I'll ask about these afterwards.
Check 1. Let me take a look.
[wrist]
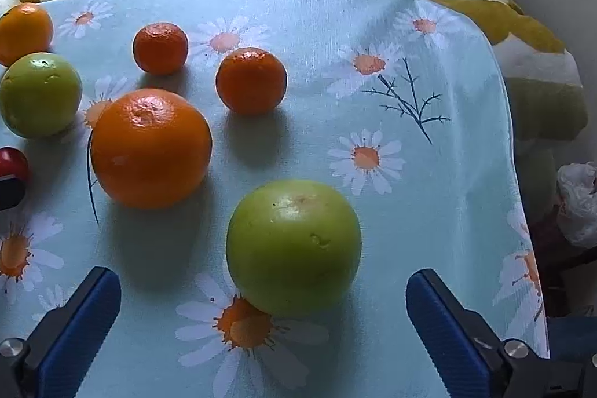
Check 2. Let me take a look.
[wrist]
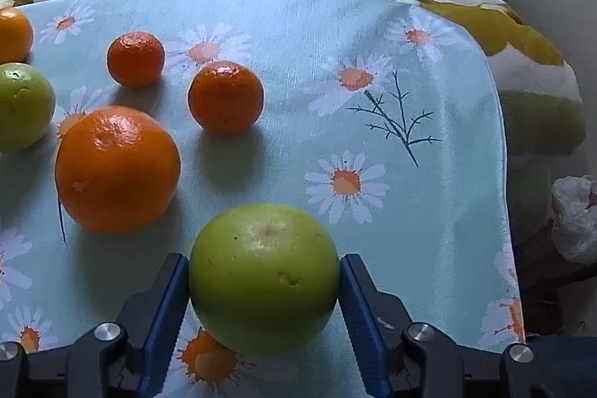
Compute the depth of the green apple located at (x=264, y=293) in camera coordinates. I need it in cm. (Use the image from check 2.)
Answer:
9.8 cm
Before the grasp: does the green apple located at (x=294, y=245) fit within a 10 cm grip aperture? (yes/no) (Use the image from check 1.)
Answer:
yes
